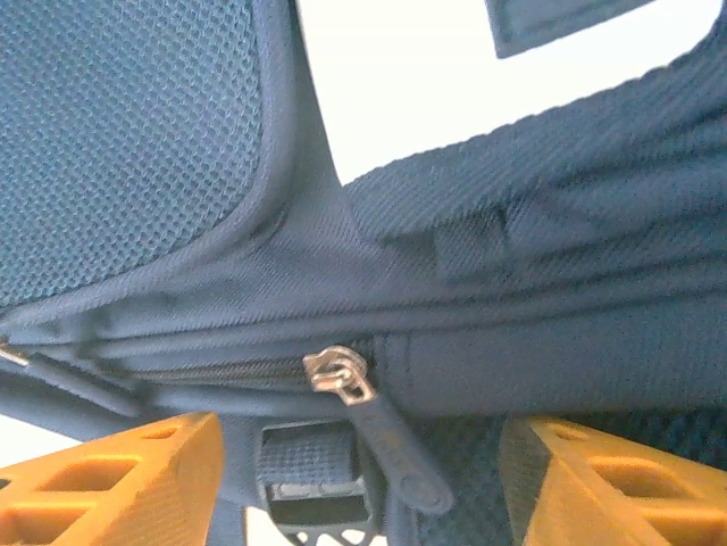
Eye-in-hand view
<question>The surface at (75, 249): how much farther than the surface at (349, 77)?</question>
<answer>0.9 inches</answer>
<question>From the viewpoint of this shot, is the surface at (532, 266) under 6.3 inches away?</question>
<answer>yes</answer>
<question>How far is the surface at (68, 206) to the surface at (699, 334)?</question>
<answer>4.8 inches</answer>
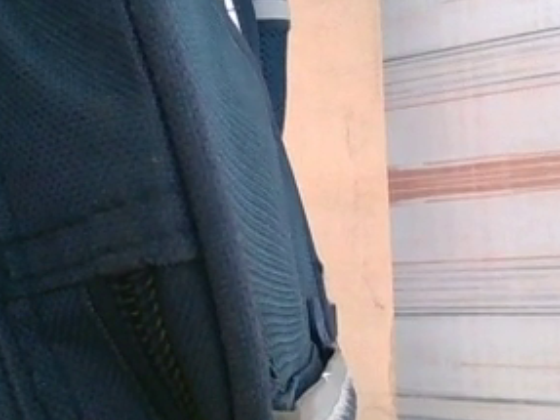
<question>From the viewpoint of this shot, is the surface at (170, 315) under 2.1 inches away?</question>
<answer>no</answer>
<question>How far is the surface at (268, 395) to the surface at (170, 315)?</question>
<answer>0.5 inches</answer>
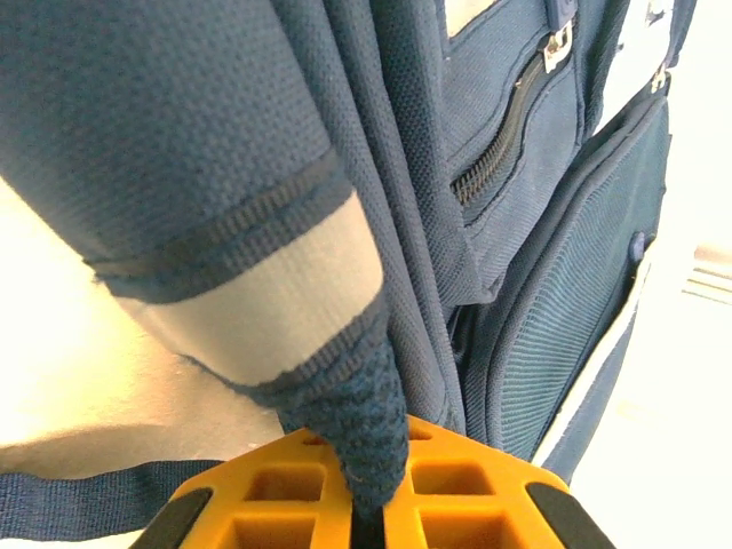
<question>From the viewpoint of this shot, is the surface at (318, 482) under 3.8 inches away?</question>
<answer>yes</answer>
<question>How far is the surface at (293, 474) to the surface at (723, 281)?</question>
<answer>34.2 inches</answer>
